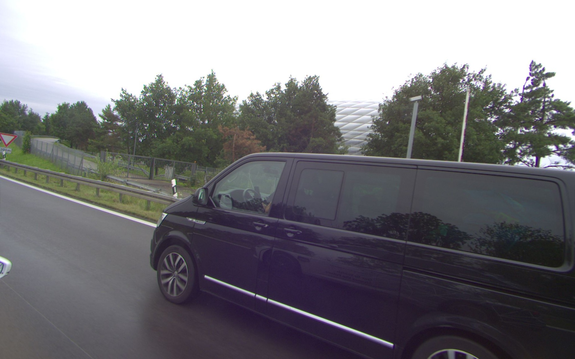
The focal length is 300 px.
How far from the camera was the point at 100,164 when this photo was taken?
18156 millimetres

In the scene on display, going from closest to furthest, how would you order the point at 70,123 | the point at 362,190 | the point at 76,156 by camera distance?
the point at 362,190 < the point at 76,156 < the point at 70,123

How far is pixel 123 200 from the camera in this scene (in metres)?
12.4

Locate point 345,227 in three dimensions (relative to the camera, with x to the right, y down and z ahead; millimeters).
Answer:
(486, 331, 2522)

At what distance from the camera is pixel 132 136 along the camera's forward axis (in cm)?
4199

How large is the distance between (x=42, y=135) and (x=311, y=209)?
29.7 meters

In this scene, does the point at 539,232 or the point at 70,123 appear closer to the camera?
the point at 539,232

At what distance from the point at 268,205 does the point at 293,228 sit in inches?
20.9

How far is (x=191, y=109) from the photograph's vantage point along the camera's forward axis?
132 ft

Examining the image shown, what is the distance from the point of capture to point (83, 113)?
60.0 metres

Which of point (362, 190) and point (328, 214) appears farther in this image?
point (328, 214)

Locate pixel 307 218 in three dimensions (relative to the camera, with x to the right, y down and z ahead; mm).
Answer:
(212, 344, 3363)

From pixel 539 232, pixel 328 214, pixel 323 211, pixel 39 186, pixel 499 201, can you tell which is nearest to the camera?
pixel 539 232

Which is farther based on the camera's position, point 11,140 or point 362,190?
point 11,140

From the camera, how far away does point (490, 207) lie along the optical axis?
2.12m

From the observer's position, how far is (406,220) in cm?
225

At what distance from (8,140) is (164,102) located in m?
19.5

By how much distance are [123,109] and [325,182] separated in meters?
42.7

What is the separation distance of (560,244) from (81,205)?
40.6ft

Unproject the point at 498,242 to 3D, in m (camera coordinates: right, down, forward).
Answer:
(1.43, 0.36, 2.02)

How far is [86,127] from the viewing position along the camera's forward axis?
59519 mm

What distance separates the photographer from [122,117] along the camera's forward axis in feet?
130

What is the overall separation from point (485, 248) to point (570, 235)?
1.45ft
